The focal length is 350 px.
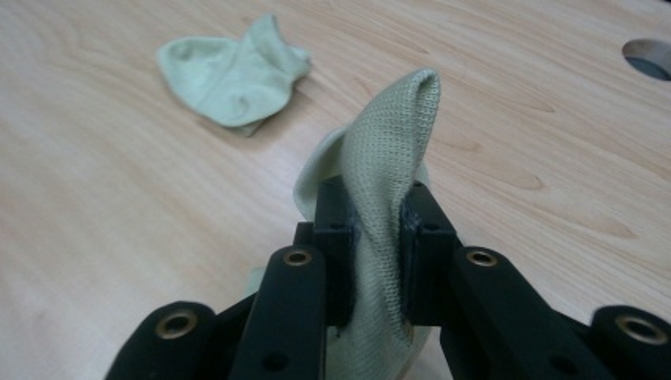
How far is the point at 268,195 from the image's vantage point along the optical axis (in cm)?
19.8

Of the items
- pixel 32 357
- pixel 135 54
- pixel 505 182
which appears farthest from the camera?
pixel 135 54

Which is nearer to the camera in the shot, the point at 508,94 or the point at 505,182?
the point at 505,182

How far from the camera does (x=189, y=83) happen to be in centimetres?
23.7

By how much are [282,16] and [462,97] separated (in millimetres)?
164

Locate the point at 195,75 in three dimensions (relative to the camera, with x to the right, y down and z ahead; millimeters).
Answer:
(-98, -80, 240)

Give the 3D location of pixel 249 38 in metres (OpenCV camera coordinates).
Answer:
(-0.060, -0.105, 0.238)

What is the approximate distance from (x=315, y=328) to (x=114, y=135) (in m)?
0.23

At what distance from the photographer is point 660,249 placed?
0.18 m

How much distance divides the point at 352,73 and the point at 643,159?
0.20m

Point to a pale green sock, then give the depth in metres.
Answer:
(388, 159), 0.085 metres

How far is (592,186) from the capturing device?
20.3cm

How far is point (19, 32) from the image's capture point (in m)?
0.28

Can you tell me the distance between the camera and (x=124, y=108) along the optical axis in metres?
0.23

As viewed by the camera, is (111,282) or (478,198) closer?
(111,282)

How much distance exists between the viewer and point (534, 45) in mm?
272

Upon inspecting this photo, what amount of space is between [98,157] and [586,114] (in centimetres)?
32.0

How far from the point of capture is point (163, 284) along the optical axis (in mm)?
171
